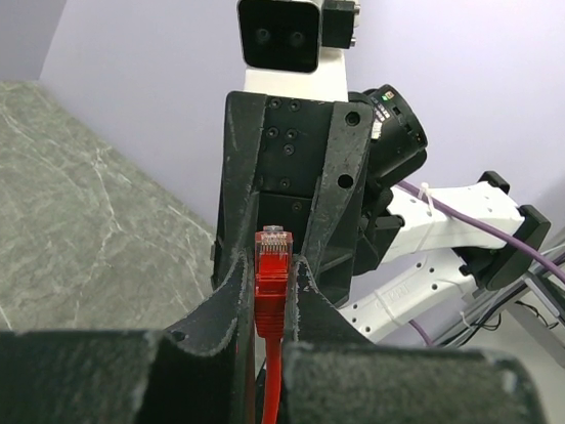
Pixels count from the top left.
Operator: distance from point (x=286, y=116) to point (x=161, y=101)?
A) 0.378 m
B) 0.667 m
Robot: B) 0.667 m
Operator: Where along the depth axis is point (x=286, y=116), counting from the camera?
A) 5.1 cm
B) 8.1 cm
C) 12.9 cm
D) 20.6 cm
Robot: D) 20.6 cm
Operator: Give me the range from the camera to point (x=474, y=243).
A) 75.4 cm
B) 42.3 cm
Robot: B) 42.3 cm
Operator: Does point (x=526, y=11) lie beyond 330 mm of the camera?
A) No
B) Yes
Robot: B) Yes
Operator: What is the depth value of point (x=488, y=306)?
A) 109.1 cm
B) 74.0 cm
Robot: B) 74.0 cm
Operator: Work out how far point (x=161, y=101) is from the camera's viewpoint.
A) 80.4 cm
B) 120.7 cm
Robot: A) 80.4 cm
